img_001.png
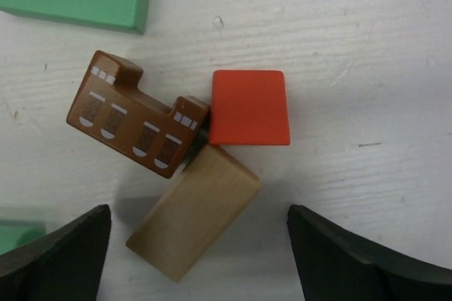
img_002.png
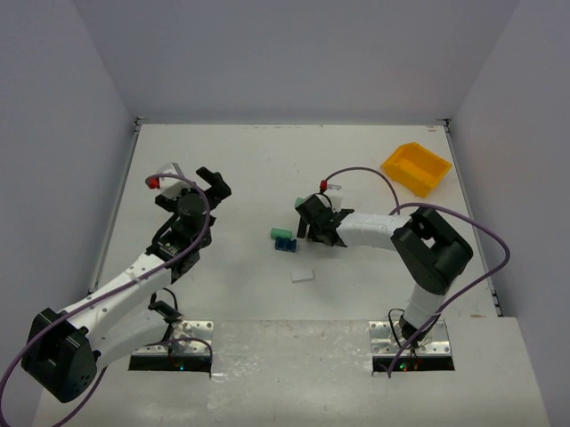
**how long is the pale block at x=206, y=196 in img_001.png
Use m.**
About 0.059 m

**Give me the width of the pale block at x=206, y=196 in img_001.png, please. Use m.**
About 0.029 m

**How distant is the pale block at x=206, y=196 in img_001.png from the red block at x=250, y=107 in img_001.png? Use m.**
About 0.040 m

